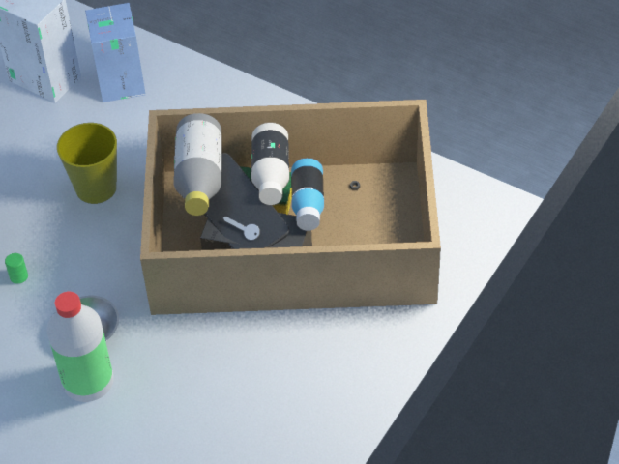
Operator: What's nearer the camera in this picture, the surface at column 612, row 411 or the bottle @ column 308, row 192?
Robot: bottle @ column 308, row 192
Operator: With the surface at column 545, row 254 as zero, what's the depth of the cup @ column 90, row 160? Use feet. Just the number.
Robot: 2.3
Operator: Which sits closer to the camera, the box @ column 115, row 52 or the surface at column 222, row 53, in this frame?
Robot: box @ column 115, row 52
Operator: How far is the cup @ column 90, row 160 to the box @ column 115, row 52? Use feet. Just the number.
Robot: 0.5
Operator: What depth does the camera see the surface at column 315, row 132 at? Use feet. Just the number.
Robot: 6.9
Operator: What's the spatial distance between the bottle @ column 308, row 192 and the surface at column 222, row 53? Use feet. Just the number.
Robot: 5.4
Operator: Does the surface at column 394, row 106 fall at a range of less than 3.3 ft from the camera? Answer yes or no.
Robot: no
Operator: If I'm looking through this camera, how far away is the surface at column 12, row 47? Use feet. Just the number.
Robot: 7.2
